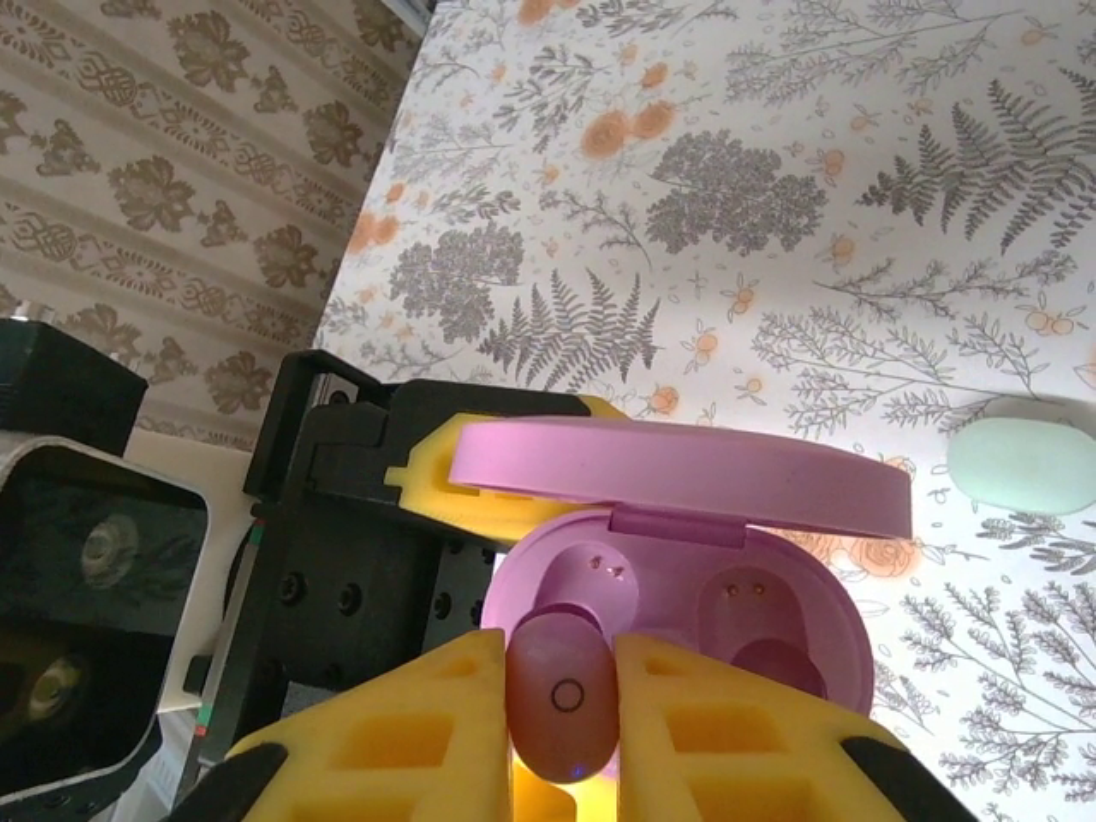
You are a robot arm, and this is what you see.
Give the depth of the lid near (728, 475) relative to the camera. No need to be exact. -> Maybe 0.07m.
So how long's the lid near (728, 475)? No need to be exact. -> I'd guess 0.05m.
